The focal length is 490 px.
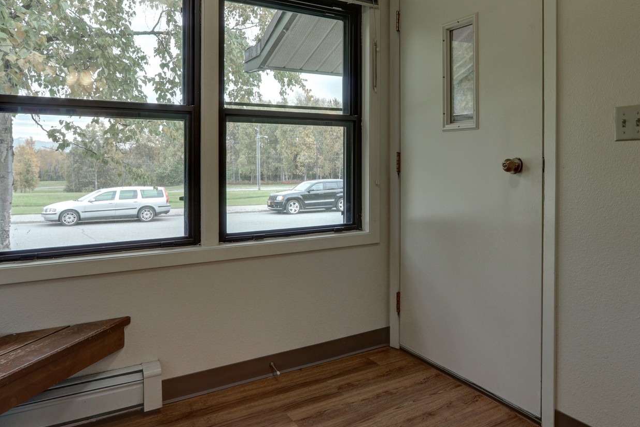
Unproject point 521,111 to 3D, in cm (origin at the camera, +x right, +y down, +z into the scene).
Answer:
(88, -44, 201)

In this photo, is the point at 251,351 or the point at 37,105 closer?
the point at 37,105

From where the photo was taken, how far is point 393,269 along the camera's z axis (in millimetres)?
2929

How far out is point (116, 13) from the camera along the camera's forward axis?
2.22 m

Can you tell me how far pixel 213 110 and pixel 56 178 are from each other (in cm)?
71

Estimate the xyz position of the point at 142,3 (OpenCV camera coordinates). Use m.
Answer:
(-0.81, -0.97, 2.28)

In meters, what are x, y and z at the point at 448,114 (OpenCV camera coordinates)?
(0.67, -0.51, 2.43)

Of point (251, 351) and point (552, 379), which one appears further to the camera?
point (251, 351)

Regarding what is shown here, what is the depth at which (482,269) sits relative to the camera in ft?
7.57

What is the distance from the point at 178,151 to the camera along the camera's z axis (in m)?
2.42

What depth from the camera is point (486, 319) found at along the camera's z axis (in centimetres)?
231

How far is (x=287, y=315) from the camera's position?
2690mm

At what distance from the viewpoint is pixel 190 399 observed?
2479mm

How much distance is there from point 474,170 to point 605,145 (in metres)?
0.67

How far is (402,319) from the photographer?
9.56ft

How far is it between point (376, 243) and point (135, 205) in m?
1.30

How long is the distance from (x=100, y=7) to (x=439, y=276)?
2055 millimetres

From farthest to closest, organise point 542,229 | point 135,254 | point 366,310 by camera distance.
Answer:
point 366,310 > point 135,254 > point 542,229

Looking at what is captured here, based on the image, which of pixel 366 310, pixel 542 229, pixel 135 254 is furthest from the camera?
pixel 366 310

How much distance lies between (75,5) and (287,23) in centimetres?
99

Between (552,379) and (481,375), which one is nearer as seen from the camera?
(552,379)

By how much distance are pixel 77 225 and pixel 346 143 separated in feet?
4.60

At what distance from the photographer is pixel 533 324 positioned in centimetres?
205
